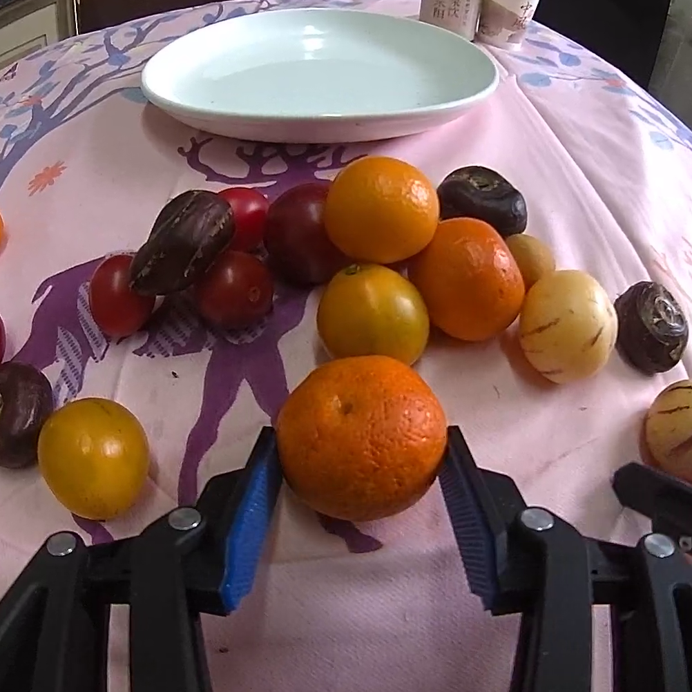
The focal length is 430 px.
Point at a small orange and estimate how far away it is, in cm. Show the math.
Location: (363, 426)
Endpoints: (277, 447), (445, 429)
Size in pixels = √((445 - 277)² + (447 - 429)²) = 169 px
Physical size ≈ 4.3 cm
Depth = focal length · physical size / size in pixels = 430 · 4.3 / 169 = 10.9 cm
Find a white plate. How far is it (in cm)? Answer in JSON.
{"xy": [294, 77], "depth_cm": 28.3}
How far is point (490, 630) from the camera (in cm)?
10.0
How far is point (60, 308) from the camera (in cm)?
15.9
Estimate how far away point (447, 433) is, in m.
0.11
